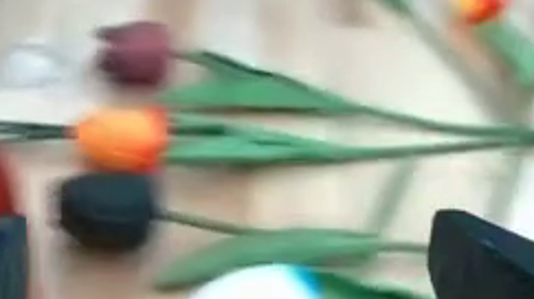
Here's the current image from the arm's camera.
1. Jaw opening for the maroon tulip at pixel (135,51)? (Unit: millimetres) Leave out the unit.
42
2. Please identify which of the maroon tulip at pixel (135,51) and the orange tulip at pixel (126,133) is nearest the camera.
orange tulip
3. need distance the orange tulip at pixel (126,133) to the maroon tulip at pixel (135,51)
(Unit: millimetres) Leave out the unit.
93
